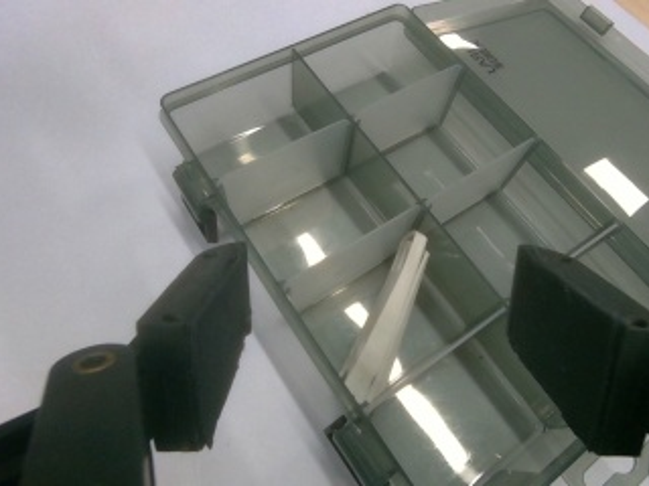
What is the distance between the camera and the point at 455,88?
0.688 feet

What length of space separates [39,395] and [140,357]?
0.446 ft

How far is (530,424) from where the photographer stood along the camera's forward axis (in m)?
0.175

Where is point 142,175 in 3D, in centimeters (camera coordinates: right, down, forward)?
(-8.6, -3.2, 21.2)

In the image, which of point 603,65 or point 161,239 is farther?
point 603,65

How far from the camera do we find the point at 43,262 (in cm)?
19.1

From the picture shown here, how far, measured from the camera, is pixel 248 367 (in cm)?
17.8

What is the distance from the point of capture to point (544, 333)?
0.085 m

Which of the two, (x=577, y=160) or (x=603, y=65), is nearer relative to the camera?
(x=577, y=160)

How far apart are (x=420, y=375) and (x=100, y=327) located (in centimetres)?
13.2

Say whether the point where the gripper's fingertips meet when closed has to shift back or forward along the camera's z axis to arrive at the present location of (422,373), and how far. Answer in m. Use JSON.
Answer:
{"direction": "forward", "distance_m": 0.068}

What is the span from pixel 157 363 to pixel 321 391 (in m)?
0.119

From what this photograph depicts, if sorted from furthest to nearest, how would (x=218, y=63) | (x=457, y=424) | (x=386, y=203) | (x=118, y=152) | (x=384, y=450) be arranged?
1. (x=218, y=63)
2. (x=118, y=152)
3. (x=386, y=203)
4. (x=457, y=424)
5. (x=384, y=450)

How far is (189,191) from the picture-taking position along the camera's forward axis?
176mm

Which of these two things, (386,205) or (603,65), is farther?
(603,65)

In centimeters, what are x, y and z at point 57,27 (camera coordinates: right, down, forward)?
(-14.9, -12.1, 25.0)

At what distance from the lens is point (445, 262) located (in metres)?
0.174

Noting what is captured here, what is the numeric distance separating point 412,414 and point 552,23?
258 mm

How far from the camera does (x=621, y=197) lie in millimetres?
225

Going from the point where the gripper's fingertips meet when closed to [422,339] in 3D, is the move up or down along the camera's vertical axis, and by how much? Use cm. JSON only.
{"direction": "down", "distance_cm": 3.4}

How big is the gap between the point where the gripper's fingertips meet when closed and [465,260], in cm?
6.3

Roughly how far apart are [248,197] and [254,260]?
41 mm

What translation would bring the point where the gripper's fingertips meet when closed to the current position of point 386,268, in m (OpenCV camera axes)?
(0.015, 0.005, 0.086)

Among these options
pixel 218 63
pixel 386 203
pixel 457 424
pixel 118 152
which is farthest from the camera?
pixel 218 63

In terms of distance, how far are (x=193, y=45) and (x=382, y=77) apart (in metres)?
0.108

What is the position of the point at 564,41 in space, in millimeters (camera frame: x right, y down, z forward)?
(151, -127, 269)

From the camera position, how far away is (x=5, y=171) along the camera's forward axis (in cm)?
20.9
